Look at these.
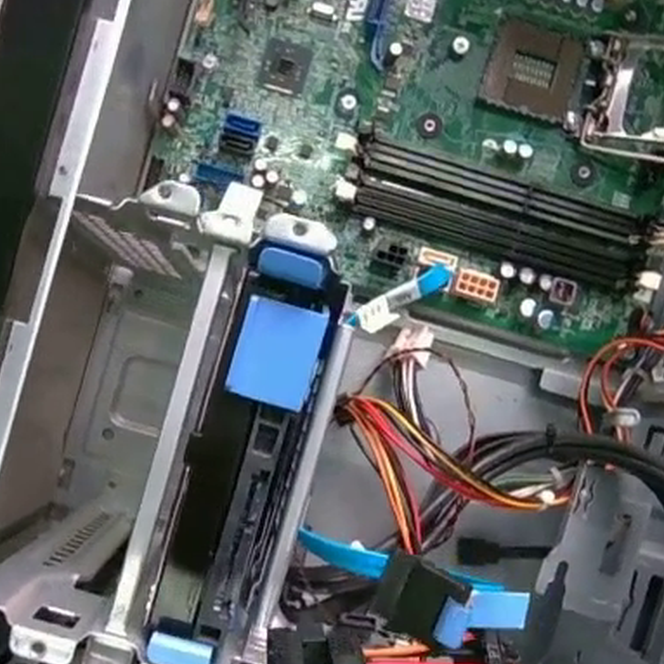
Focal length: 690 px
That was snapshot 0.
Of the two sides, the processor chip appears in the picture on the right.
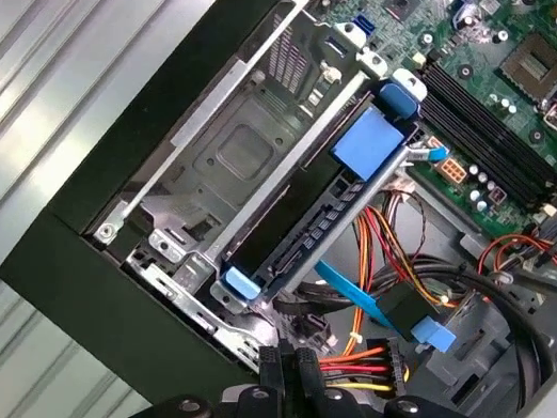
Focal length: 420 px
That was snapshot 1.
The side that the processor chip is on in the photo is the right.
